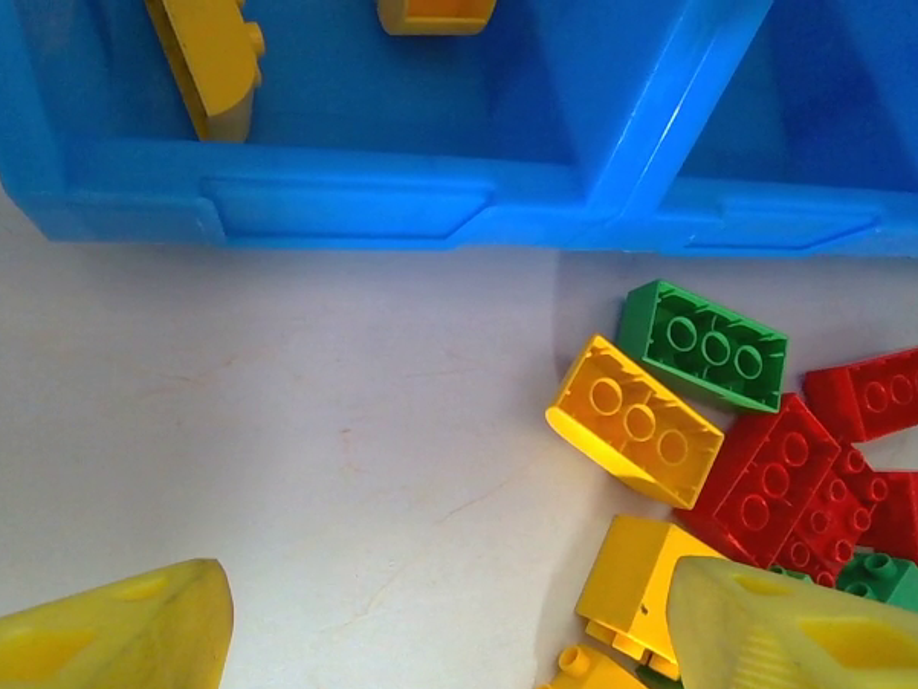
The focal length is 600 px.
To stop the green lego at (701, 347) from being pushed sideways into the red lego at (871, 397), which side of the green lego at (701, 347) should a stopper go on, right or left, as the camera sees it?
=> Right.
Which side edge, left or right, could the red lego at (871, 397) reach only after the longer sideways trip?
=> Left.
